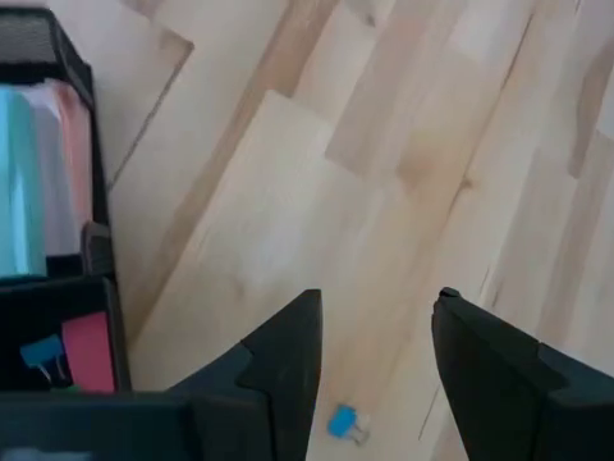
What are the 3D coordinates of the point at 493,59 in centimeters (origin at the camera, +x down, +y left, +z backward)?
(-12.2, -13.3, -28.6)

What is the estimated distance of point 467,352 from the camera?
8.0 centimetres

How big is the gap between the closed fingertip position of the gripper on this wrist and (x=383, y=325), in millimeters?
144

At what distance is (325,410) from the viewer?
0.23 meters

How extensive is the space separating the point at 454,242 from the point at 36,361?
0.23m

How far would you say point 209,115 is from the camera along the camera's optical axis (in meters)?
0.23

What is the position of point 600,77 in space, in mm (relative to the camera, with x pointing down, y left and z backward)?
(-123, -235, -312)

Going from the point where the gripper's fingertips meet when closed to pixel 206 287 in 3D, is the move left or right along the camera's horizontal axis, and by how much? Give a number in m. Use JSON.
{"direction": "left", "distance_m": 0.072}

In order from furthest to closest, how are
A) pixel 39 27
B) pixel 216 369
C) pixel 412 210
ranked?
pixel 412 210, pixel 39 27, pixel 216 369

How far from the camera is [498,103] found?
0.28 metres

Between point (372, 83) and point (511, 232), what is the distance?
13.7 cm

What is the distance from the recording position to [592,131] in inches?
11.97

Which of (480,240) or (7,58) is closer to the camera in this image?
(7,58)

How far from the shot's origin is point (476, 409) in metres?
0.08

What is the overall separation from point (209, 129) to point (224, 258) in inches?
2.80

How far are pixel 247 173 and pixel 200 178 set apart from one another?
0.03 metres

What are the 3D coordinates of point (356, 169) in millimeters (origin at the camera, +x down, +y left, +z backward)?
(-37, -30, -253)

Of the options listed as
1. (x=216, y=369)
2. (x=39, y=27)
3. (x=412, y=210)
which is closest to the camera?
(x=216, y=369)

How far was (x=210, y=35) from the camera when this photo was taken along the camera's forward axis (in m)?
0.24

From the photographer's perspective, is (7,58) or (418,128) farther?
(418,128)

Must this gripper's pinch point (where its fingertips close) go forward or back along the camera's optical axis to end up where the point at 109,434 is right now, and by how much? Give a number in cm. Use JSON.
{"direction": "back", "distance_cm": 7.2}

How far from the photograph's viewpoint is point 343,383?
23.6 cm

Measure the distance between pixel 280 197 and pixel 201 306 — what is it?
74 millimetres

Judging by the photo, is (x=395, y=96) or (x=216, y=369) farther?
(x=395, y=96)

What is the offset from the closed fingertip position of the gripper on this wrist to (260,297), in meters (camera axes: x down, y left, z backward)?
(0.017, 0.044, -0.123)

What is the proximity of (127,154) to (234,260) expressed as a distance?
0.08 m

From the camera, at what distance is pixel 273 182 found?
0.787ft
